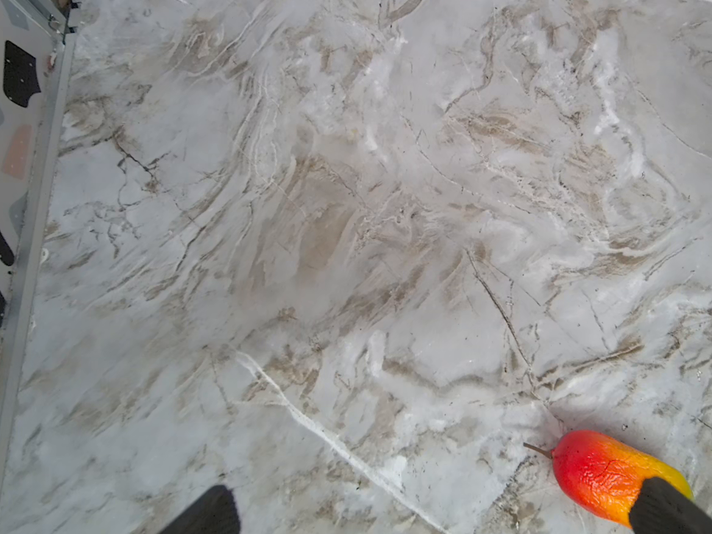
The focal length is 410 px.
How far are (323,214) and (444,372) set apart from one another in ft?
0.48

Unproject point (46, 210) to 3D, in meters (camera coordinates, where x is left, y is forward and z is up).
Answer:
(0.242, 0.390, 0.043)

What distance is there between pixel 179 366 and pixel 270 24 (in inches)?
11.46

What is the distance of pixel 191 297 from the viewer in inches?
13.18

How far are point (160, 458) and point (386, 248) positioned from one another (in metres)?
0.20

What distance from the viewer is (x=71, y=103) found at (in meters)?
0.41

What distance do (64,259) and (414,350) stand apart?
0.28 meters

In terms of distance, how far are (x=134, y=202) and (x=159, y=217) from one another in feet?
0.09

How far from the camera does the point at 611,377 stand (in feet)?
0.83

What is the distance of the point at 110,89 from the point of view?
411 mm

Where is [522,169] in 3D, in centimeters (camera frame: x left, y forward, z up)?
(-13.5, 31.2, 7.3)

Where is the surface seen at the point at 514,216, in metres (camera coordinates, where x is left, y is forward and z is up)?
(-0.124, 0.302, 0.037)

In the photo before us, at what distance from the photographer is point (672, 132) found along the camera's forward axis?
0.968 ft

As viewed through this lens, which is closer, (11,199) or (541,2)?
(541,2)

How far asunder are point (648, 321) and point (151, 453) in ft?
1.15

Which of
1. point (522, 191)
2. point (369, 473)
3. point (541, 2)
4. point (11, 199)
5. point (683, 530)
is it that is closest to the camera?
point (683, 530)

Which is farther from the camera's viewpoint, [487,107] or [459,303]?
[487,107]

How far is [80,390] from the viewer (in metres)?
0.33

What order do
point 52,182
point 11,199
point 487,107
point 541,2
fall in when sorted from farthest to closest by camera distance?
point 11,199, point 52,182, point 541,2, point 487,107

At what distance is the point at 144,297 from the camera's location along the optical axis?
343mm

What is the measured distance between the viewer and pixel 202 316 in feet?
1.08

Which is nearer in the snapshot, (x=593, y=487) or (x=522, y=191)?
(x=593, y=487)

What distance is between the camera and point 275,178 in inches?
13.89
